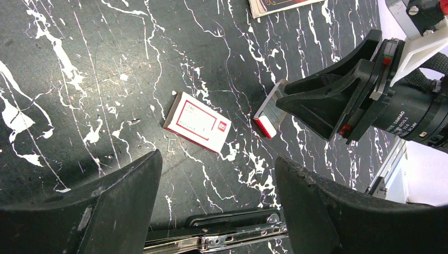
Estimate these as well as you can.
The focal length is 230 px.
Input: How far must the end effector move forward until its tips are level with the red-and-white box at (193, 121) (metres)? A rough figure will do.
Output: 0.07 m
Input: Would the tool's pointing direction hit within 0.03 m of the red-and-white box?
Output: no
